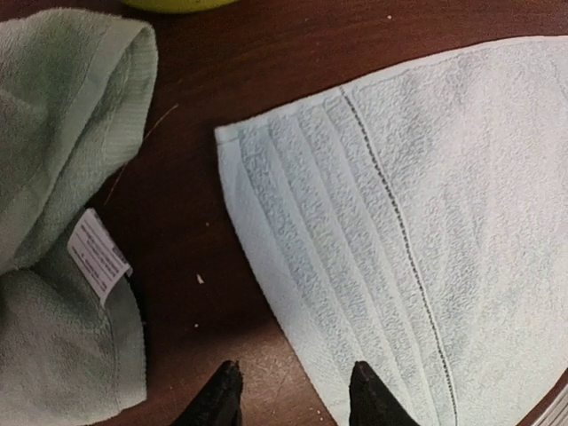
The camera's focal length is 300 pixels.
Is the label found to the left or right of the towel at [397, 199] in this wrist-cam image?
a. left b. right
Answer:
a. left
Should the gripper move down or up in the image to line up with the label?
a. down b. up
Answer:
b. up
